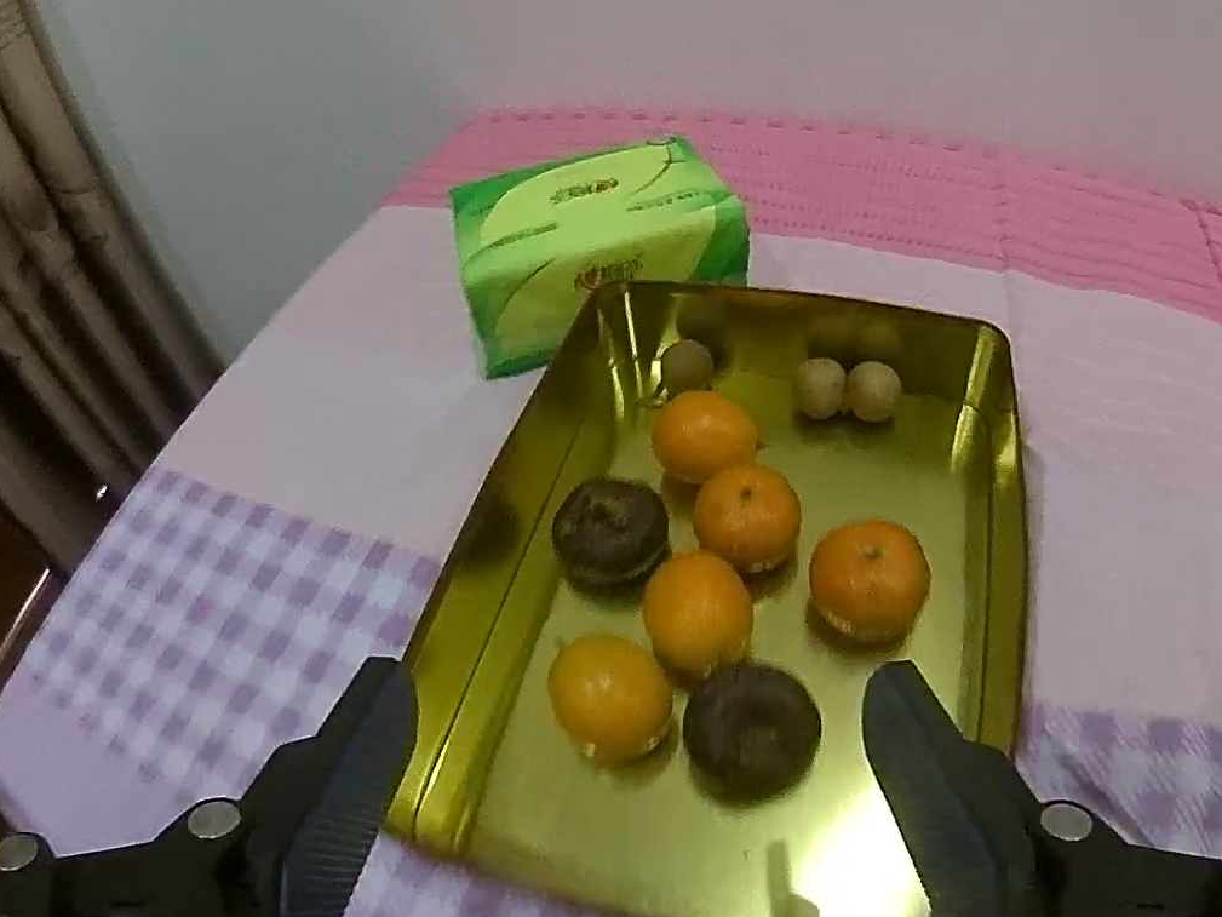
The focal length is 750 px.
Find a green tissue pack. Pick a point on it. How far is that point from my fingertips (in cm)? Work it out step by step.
Where the fingertips would meet: pixel (635, 664), depth ≈ 13.1 cm
Green tissue pack: pixel (596, 251), depth ≈ 32.0 cm
Forward = object depth - fingertip depth = 32.0 - 13.1 = 18.9 cm
Right of the fingertips ≈ -1.8 cm
Down from the fingertips ≈ -13.2 cm
Distance = √(forward² + right² + down²) = √(18.9² + (-1.8)² + (-13.2)²) = 23.1 cm
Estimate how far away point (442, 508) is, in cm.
30.9
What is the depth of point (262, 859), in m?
0.066
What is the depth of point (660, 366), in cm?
32.6
